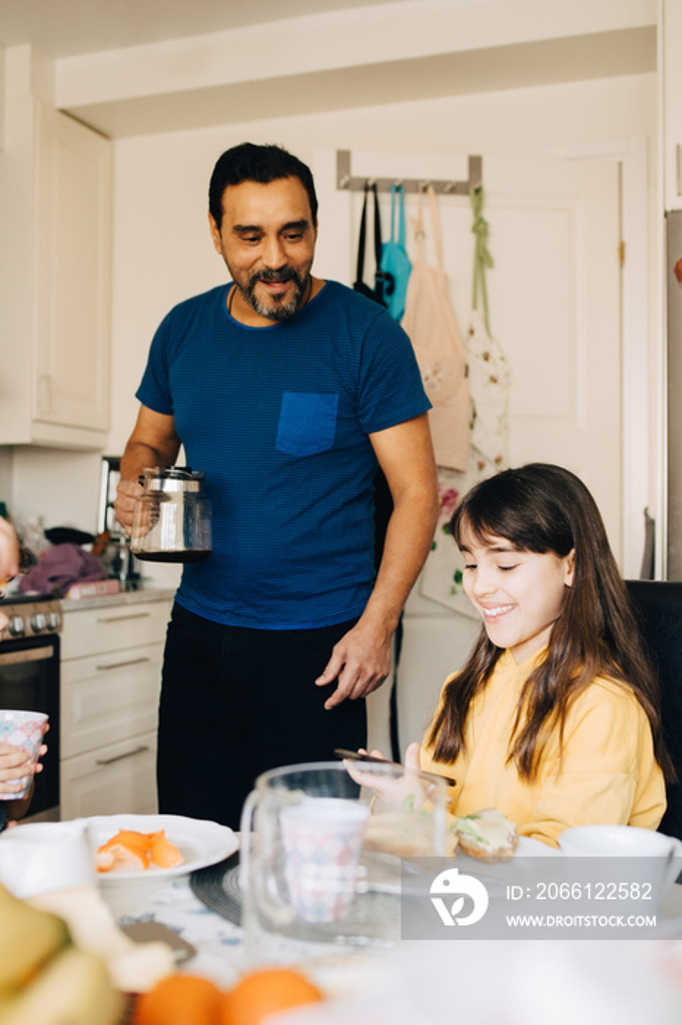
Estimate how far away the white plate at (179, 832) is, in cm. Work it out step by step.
Edges: (93, 850), (238, 838)
Actual size ≈ 13.4 cm
Apparent size = sqrt((238 - 93)^2 + (850 - 838)^2) = 145 px
Focal length ≈ 940 px
Distance = focal length * actual size / apparent size = 940 * 13.4 / 145 = 86.9 cm
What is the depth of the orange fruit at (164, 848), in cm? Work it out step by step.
Edges: (163, 830), (163, 868)
Actual size ≈ 3.2 cm
Apparent size = 868 - 830 = 38 px
Distance = focal length * actual size / apparent size = 940 * 3.2 / 38 = 79.2 cm
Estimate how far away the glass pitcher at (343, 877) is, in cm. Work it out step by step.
Edges: (239, 854), (446, 854)
Actual size ≈ 12.0 cm
Apparent size = 446 - 239 = 207 px
Distance = focal length * actual size / apparent size = 940 * 12.0 / 207 = 54.5 cm
